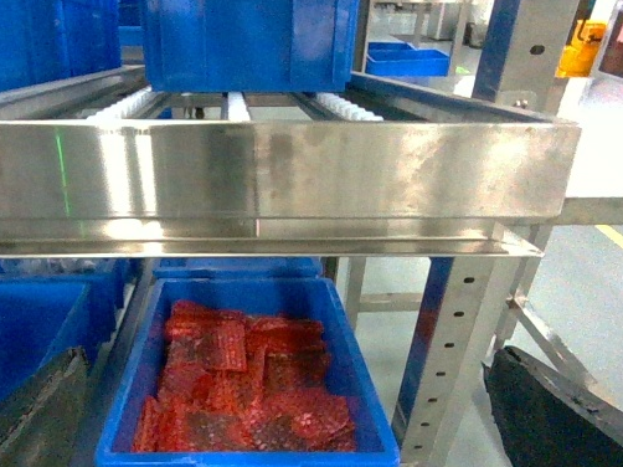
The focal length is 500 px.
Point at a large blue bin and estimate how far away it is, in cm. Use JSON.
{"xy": [221, 32], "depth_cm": 76.7}
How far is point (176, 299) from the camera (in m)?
0.99
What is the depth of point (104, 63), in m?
1.04
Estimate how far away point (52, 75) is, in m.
0.77
